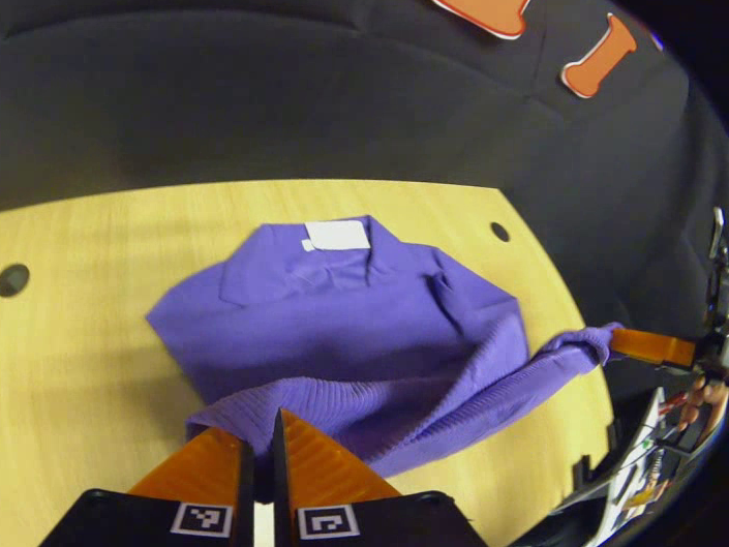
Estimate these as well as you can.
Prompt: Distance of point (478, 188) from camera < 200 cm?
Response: Yes

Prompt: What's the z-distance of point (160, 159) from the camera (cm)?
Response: 35.0 cm

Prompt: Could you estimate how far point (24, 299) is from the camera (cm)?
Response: 24.2 cm

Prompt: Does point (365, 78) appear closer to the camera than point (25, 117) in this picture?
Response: No

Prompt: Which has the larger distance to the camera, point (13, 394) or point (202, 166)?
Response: Point (202, 166)

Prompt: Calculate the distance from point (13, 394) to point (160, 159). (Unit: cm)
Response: 39.0 cm

